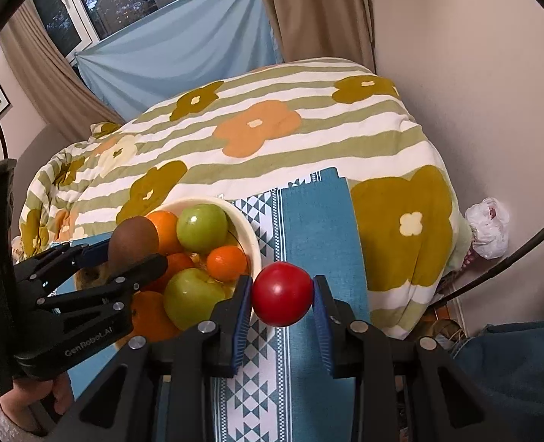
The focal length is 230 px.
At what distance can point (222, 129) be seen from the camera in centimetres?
73.2

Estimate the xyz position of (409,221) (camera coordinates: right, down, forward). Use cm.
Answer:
(25.5, -0.1, 38.1)

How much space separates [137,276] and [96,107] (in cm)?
176.1

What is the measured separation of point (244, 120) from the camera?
0.725 metres

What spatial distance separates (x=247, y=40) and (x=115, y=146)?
0.937 metres

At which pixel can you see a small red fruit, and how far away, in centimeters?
(281, 293), 10.5 centimeters

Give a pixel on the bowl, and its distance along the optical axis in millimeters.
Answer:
(251, 241), 204 millimeters

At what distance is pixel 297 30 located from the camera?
0.892m

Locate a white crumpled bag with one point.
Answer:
[486, 230]

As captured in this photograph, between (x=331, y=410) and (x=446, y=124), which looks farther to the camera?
(x=446, y=124)

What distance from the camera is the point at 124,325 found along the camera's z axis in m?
0.098

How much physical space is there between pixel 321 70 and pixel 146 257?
0.985m

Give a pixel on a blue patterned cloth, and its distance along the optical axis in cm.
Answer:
[317,222], 22.8 cm

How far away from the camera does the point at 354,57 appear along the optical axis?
1.008 meters

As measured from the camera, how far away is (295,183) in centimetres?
28.6

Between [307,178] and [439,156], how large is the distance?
0.413 m

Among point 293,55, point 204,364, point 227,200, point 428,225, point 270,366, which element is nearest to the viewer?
point 204,364

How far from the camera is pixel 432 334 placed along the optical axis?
1.619ft

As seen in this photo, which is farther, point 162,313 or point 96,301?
point 162,313

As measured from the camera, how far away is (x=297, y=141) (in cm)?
60.8

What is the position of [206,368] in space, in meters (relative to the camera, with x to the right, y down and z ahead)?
(-0.021, 0.047, 0.061)
